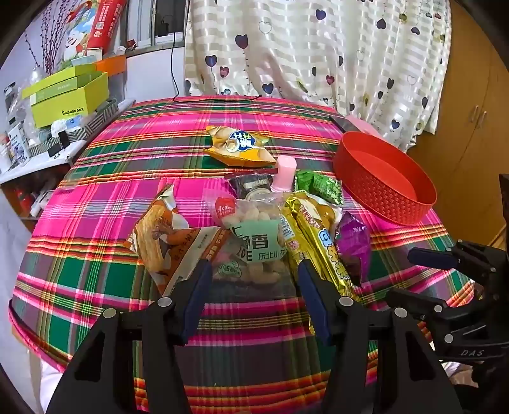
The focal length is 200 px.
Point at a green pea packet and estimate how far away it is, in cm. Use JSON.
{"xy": [321, 186], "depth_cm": 23.0}
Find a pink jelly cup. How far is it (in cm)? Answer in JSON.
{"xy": [285, 174], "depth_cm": 24.6}
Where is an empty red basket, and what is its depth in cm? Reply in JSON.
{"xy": [381, 197], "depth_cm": 23.3}
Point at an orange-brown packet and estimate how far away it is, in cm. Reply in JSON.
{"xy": [162, 236], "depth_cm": 13.3}
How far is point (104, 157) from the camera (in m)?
0.291
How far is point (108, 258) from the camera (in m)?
0.168
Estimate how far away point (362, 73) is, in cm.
59.7
